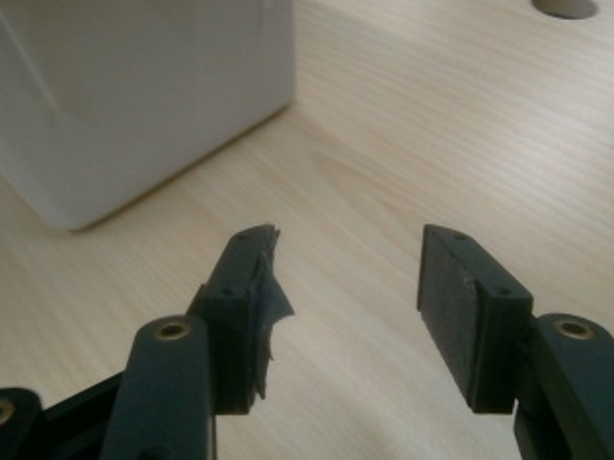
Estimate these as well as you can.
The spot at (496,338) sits 7cm from the camera.
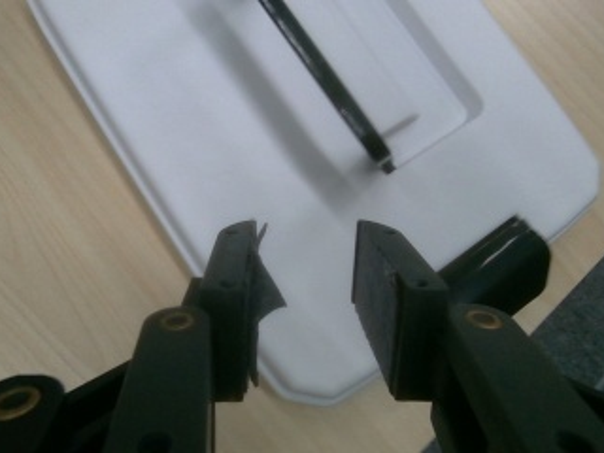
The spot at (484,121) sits 22cm from the camera.
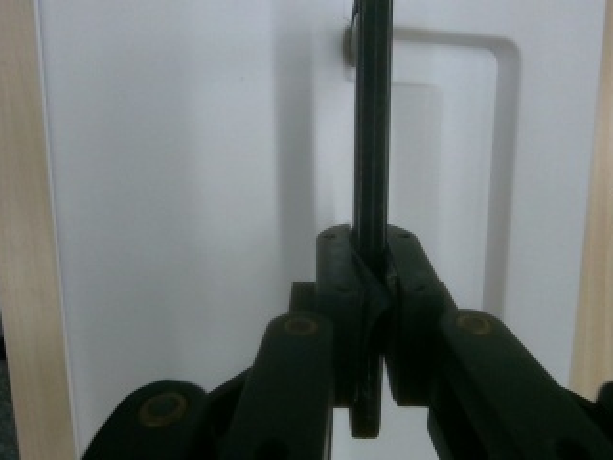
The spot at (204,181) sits 30cm from the camera.
